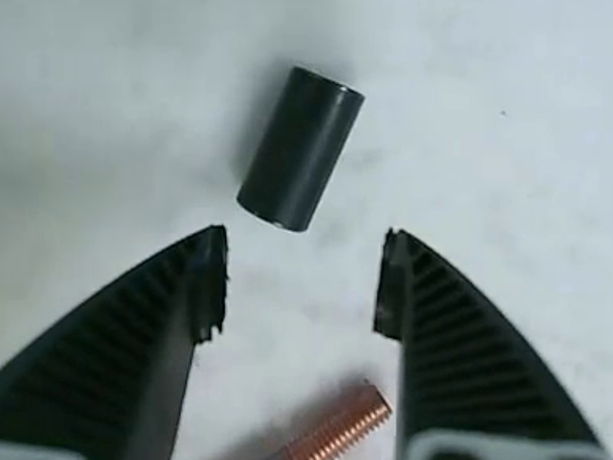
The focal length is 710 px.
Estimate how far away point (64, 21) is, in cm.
15.8
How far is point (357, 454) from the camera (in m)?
0.173
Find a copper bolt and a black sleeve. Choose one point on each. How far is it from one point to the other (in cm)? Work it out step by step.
Copper bolt: pixel (304, 459), depth ≈ 16.9 cm
Black sleeve: pixel (301, 148), depth ≈ 14.9 cm
Difference across the image ≈ 7.3 cm
Depth difference = 16.9 − 14.9 = 2.0 cm
Distance = √(difference across the image² + depth difference²) = √(7.3² + 2.0²) = 7.6 cm
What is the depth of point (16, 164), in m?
0.162
